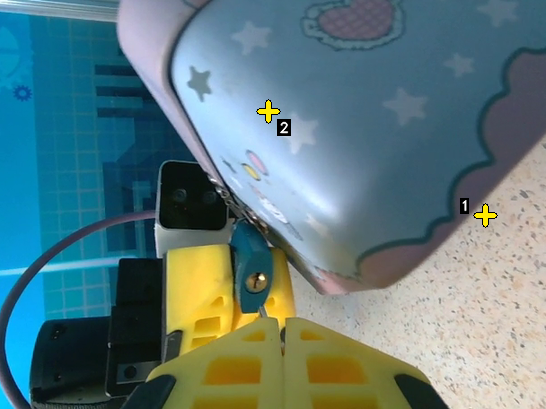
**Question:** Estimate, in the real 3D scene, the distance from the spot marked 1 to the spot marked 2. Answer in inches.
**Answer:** It comes to 7.5 in.

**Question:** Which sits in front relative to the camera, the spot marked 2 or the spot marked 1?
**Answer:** the spot marked 2

